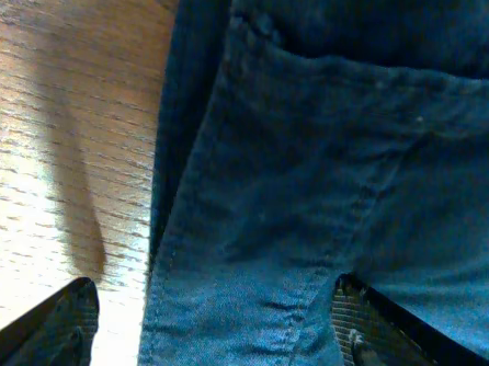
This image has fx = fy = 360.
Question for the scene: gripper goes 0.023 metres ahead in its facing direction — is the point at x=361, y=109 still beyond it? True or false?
False
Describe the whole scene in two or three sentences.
A dark blue piece of fabric with visible seams and folds lies on a brown wood-grain surface. Two dark, blurry gripper tips show at the bottom edge, and a soft shadow falls across the surface on the left.
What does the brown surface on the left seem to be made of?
It seems to be made of wood, or something with a wood-grain finish.
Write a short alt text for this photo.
Gripper over blue cloth on a wooden surface
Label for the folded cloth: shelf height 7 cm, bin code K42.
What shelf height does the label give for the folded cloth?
7 cm
